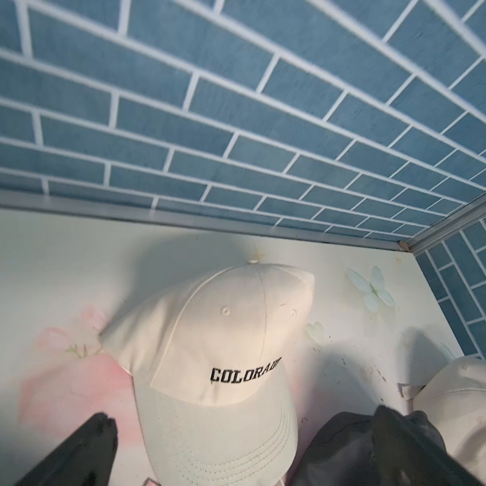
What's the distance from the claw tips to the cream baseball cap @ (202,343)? Distance is 15 cm.
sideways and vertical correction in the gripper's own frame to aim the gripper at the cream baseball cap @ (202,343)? It's 4 cm to the left and 8 cm down.
